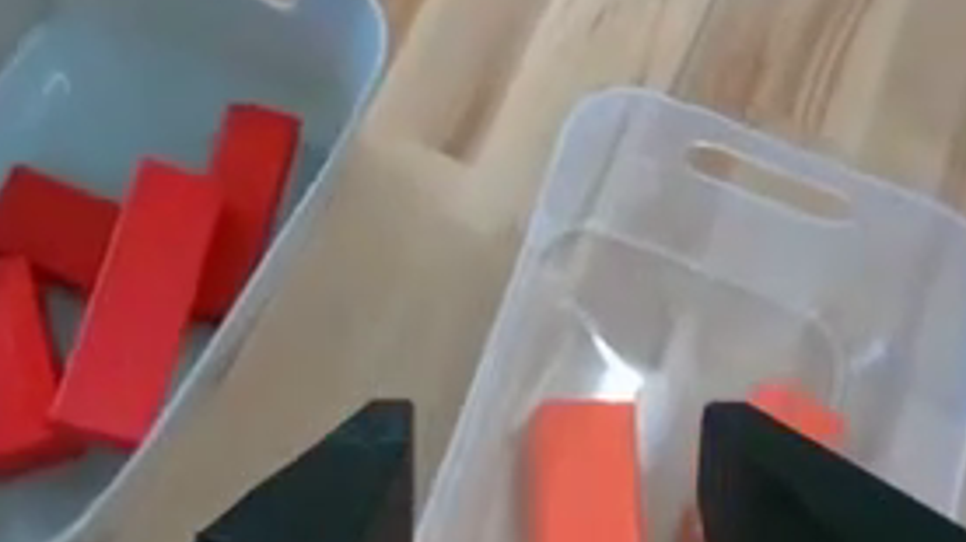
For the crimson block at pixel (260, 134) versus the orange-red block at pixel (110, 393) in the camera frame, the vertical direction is up.
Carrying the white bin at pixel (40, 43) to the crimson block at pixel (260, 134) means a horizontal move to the right in the frame.
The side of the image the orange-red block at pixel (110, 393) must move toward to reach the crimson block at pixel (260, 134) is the right.
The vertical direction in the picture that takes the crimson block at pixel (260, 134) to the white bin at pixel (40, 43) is up.
